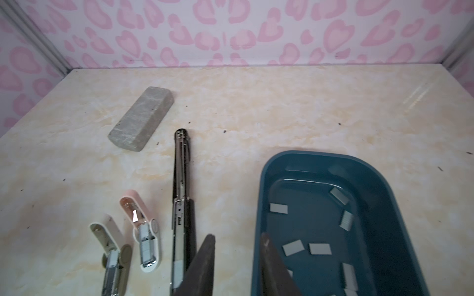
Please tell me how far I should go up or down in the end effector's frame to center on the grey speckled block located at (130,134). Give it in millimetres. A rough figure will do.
down 40mm
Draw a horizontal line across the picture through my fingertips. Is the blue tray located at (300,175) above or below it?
above
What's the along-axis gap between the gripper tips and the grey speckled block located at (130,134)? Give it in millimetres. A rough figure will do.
255mm
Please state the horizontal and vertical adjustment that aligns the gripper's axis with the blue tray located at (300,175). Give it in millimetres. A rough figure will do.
right 112mm; down 76mm
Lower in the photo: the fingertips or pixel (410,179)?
the fingertips
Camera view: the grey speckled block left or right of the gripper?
left
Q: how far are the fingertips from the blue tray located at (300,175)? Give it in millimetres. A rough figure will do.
216mm
